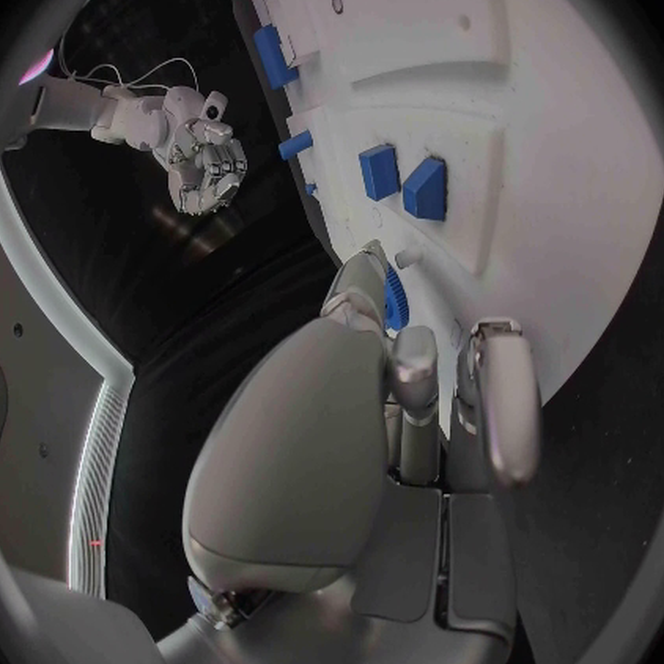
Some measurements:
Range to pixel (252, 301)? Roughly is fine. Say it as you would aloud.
one thousand one hundred thirty-three millimetres
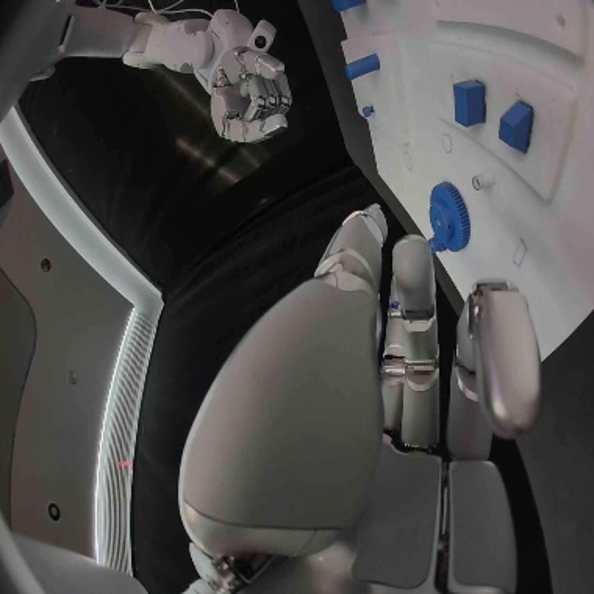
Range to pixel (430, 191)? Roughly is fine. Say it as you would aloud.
two hundred twelve millimetres
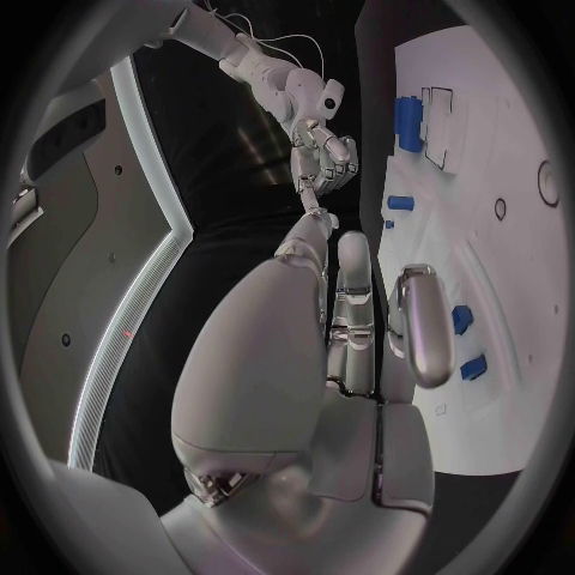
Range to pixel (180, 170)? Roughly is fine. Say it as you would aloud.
one thousand one hundred sixty-four millimetres
